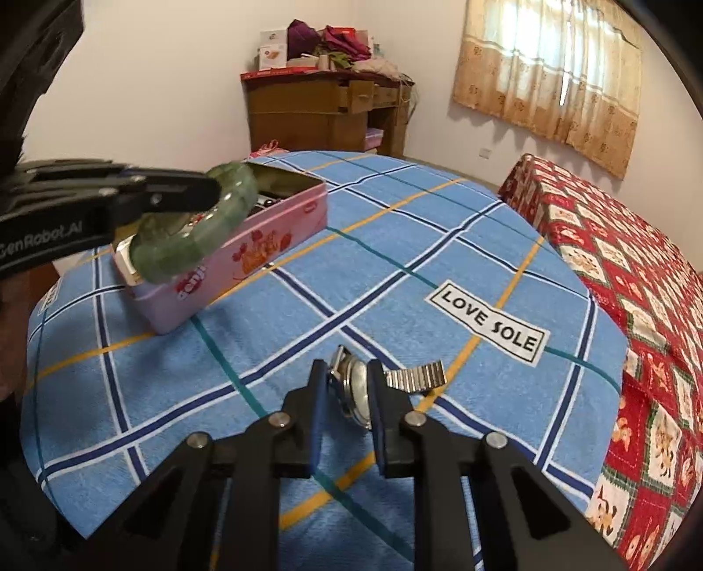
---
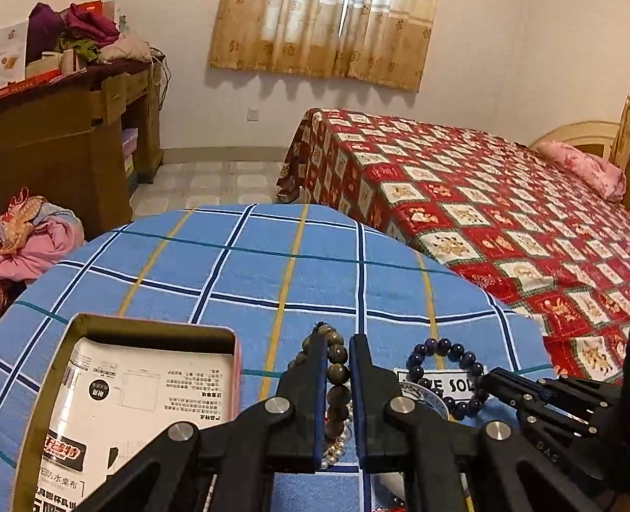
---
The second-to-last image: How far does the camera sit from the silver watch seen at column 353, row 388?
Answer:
~11.7 centimeters.
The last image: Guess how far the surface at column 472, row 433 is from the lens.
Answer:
~6.3 centimeters.
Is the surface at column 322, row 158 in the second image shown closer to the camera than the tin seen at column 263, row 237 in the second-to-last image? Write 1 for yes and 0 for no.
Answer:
0
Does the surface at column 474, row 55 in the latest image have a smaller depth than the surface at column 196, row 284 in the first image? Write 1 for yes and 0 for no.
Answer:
0
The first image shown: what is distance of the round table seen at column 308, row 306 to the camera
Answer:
~18.8 centimeters.
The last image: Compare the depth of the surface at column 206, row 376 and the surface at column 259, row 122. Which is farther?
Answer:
The surface at column 259, row 122.
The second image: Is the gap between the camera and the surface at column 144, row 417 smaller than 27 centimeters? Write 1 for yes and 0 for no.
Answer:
1
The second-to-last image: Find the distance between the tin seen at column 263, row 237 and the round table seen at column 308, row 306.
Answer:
~7.0 centimeters.
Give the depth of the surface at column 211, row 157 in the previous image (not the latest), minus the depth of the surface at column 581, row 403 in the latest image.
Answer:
97.6 centimeters.
